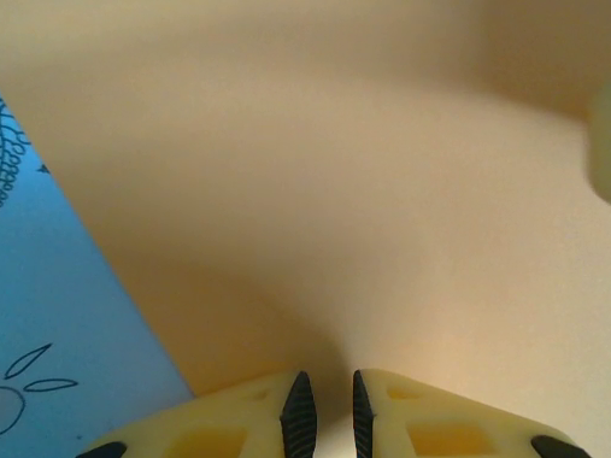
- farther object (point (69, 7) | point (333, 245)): point (333, 245)
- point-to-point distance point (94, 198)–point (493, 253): 3.3in
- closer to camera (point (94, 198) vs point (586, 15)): point (94, 198)
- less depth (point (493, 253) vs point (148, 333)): point (148, 333)
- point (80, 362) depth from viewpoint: 3.0in
